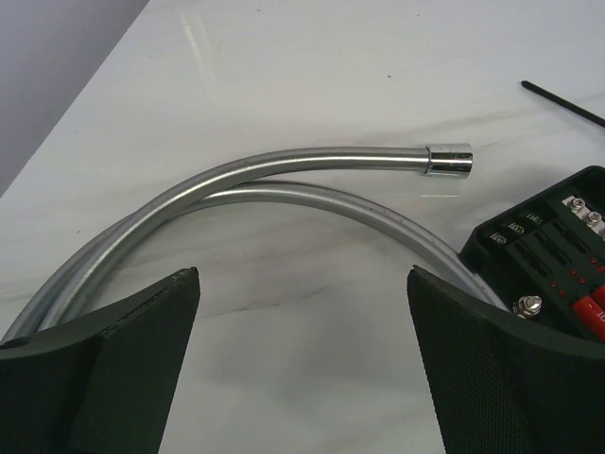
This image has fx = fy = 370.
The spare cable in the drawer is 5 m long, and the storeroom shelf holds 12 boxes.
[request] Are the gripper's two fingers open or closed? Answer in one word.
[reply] Open
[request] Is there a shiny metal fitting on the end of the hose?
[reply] Yes, a shiny silver one.
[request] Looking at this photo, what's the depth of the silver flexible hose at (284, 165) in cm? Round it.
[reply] About 23 centimeters.
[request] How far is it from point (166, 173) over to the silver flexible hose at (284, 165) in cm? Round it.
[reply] About 9 centimeters.
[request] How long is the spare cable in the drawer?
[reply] It is 5 m long.
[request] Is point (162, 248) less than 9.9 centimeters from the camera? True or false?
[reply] False.
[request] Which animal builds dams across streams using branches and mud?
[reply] Beavers build dams across streams using branches and mud.
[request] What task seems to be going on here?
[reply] The gripper seems to be getting ready to pick up the grey hose.
